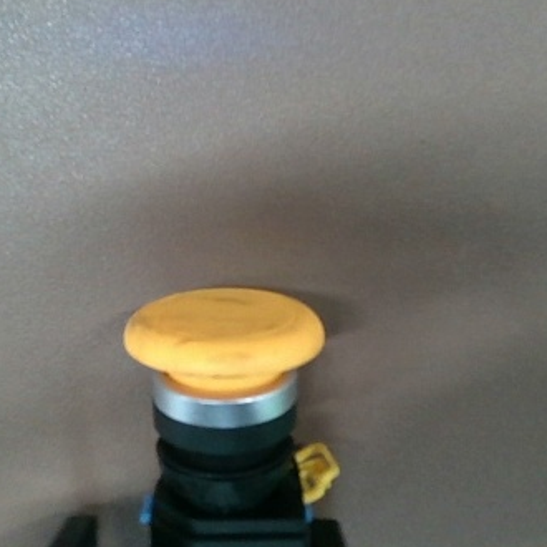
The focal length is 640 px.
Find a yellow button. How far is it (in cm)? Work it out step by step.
Pixel: (224, 342)
Endpoints: (125, 343), (322, 343)
Apparent size = 322 − 125 = 197 px
Physical size ≈ 3.7 cm
Depth = focal length × physical size / apparent size = 640 × 3.7 / 197 = 12.0 cm
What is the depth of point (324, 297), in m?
0.14
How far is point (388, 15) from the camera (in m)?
0.13
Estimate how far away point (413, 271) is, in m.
0.14
